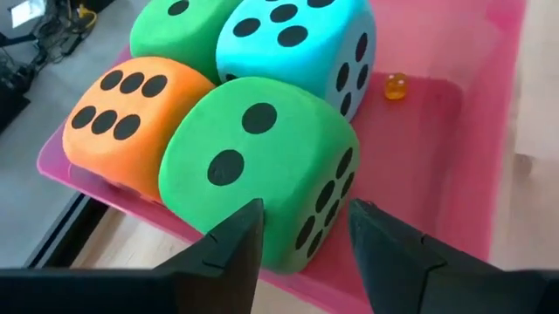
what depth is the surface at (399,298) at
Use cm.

7.1 cm

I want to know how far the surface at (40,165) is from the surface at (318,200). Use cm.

17.8 cm

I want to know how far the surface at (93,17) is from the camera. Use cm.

240.7 cm

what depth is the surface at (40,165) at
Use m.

0.178 m

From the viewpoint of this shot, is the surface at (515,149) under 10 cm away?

No

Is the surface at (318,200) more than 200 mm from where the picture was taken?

No

